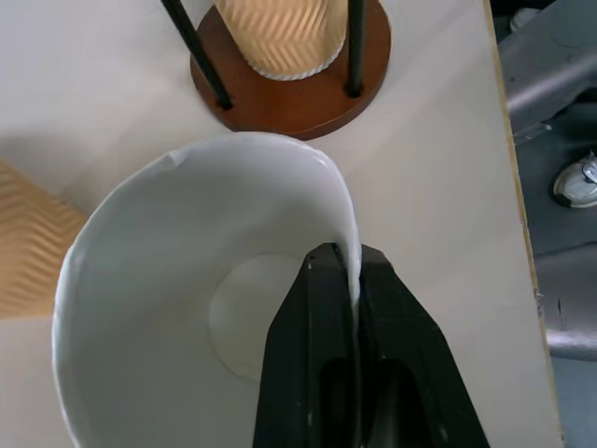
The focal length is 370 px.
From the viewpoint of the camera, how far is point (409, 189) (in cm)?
17.6

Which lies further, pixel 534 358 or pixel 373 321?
pixel 534 358

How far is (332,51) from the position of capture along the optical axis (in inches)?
7.23

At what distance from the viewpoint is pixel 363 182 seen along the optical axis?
18.0cm

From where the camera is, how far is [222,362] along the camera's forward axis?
0.13 m

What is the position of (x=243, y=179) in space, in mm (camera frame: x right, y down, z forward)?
(-14, -11, 91)

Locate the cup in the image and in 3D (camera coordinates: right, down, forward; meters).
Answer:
(186, 280), at (-0.036, 0.018, 0.118)

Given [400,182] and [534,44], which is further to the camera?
[534,44]

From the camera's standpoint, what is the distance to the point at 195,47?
15.6 cm

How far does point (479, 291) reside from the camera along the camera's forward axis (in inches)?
6.37

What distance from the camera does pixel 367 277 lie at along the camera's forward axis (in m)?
0.07

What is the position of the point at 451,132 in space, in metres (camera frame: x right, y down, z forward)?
(0.076, -0.047, 0.181)

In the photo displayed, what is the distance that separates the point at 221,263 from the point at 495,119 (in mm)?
149

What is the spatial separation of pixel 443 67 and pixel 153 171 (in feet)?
0.56

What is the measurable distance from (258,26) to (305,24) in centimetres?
2.0

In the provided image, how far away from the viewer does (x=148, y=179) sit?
0.08 meters

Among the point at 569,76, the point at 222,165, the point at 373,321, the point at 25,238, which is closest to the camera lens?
the point at 373,321

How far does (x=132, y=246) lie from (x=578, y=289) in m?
0.32
